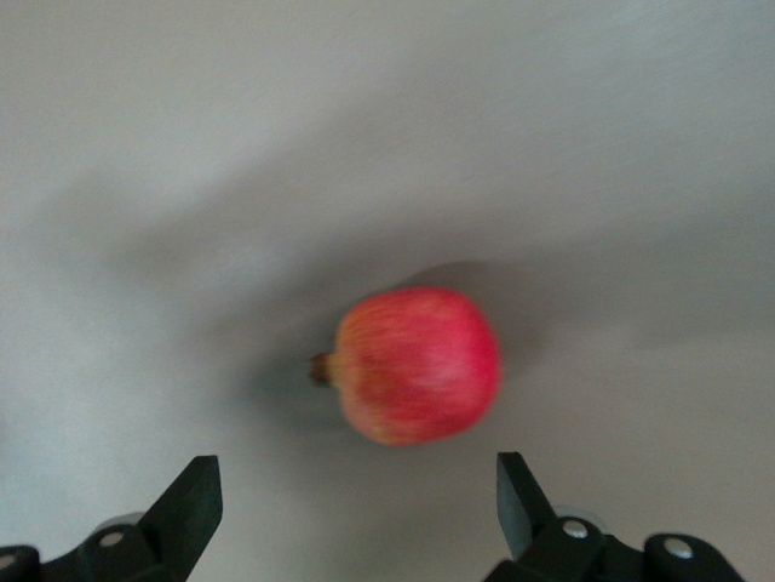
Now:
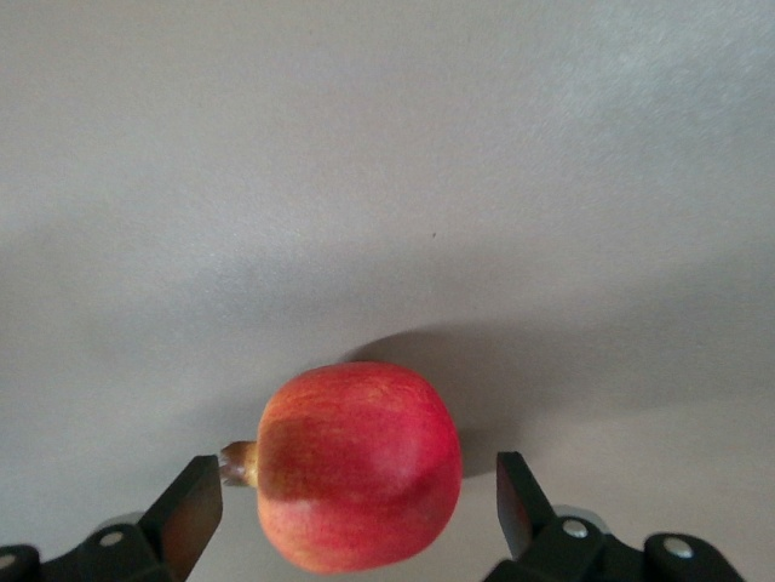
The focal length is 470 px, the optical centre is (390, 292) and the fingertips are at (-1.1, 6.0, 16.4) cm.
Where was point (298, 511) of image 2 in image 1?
[372, 395]
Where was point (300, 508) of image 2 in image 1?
[374, 394]
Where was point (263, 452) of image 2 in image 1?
[341, 357]
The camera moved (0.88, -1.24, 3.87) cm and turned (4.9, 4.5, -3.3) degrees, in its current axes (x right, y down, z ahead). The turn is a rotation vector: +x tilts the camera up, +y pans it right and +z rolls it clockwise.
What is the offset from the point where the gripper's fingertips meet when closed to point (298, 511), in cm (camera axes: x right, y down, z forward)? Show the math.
In image 1: (372, 395)
Lens distortion: small
Without the rotation = (372, 395) rotated by (-4.9, -4.5, 3.3) degrees = (327, 437)
Shift in y = 437 - 511 = -74 px
Pixels from centre = 437 - 292 = 145 px
Depth = (focal length · move down - pixels from centre · move ahead) / shift = (470 · (-1.24) - 145 · 3.87) / (-74) = (-582.8 - 561.15) / (-74) = -1143.95 / (-74) = 15.5 cm
Right of the camera = (x - centre x) · depth / focal length = (298 - 390) · 15.5 / 470 = -3.0 cm
Down from the camera = (y - centre y) · depth / focal length = (511 - 292) · 15.5 / 470 = 7.2 cm
Offset = (right, down, depth) - fingertips = (-3.0, 7.2, 15.5) - (-1.1, 6.0, 16.4) = (-1.9, 1.2, -0.9) cm
If I closed now, would that point be between the fingertips? maybe
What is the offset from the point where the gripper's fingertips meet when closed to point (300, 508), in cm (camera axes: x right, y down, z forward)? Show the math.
In image 1: (374, 394)
Lens distortion: small
Without the rotation = (374, 394) rotated by (-4.9, -4.5, 3.3) degrees = (329, 436)
Shift in y = 436 - 508 = -72 px
Pixels from centre = 436 - 292 = 144 px
Depth = (focal length · move down - pixels from centre · move ahead) / shift = (470 · (-1.24) - 144 · 3.87) / (-72) = (-582.8 - 557.28) / (-72) = -1140.08 / (-72) = 15.8 cm
Right of the camera = (x - centre x) · depth / focal length = (300 - 390) · 15.8 / 470 = -3.0 cm
Down from the camera = (y - centre y) · depth / focal length = (508 - 292) · 15.8 / 470 = 7.3 cm
Offset = (right, down, depth) - fingertips = (-3.0, 7.3, 15.8) - (-1.1, 6.0, 16.4) = (-1.9, 1.3, -0.6) cm
If I closed now, would that point be between the fingertips? maybe
